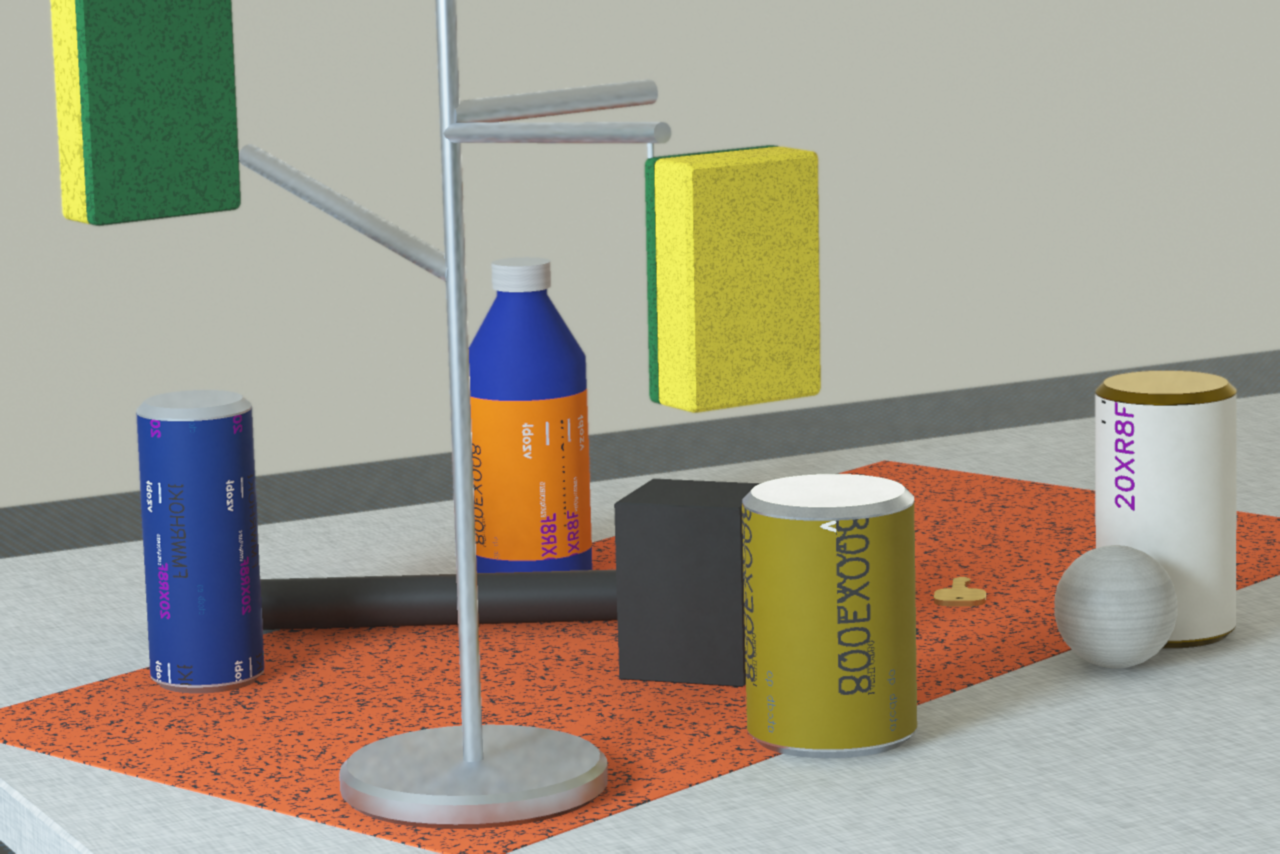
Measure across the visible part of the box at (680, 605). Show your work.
Actual size ~ 9.4 cm
Endpoints: (676, 682), (688, 480)
Size in the image = sqrt((688 - 676)**2 + (682 - 480)**2) = 202 px
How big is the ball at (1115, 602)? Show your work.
Actual size ~ 5.6 cm
Endpoints: (1115, 545), (1115, 668)
Size in the image = 668 - 545 = 123 px
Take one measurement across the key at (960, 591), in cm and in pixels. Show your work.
Actual size ~ 2.5 cm
Endpoints: (935, 591), (985, 591)
Size in the image = 985 - 935 = 50 px
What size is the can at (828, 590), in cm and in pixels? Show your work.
Actual size ~ 12.4 cm
Endpoints: (827, 474), (831, 757)
Size in the image = sqrt((831 - 827)**2 + (757 - 474)**2) = 283 px
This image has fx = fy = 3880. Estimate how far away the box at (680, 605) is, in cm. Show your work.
Depth = focal length * actual size / size in the image = 3880 * 9.4 / 202 = 180.6 cm
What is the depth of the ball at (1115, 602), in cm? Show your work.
Depth = focal length * actual size / size in the image = 3880 * 5.6 / 123 = 176.7 cm
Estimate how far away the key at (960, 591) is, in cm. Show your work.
Depth = focal length * actual size / size in the image = 3880 * 2.5 / 50 = 194.0 cm
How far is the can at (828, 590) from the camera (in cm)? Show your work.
Depth = focal length * actual size / size in the image = 3880 * 12.4 / 283 = 170.0 cm
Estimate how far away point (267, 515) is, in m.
6.32
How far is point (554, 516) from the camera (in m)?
1.97
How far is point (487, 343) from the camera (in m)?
1.96
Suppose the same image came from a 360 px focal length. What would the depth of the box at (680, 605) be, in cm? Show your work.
Depth = focal length * actual size / size in the image = 360 * 9.4 / 202 = 16.8 cm
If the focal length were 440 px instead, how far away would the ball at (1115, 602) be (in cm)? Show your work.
Depth = focal length * actual size / size in the image = 440 * 5.6 / 123 = 20.0 cm
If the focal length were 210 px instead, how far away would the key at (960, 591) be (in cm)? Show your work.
Depth = focal length * actual size / size in the image = 210 * 2.5 / 50 = 10.5 cm
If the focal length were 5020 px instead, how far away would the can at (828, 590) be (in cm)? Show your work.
Depth = focal length * actual size / size in the image = 5020 * 12.4 / 283 = 220.0 cm
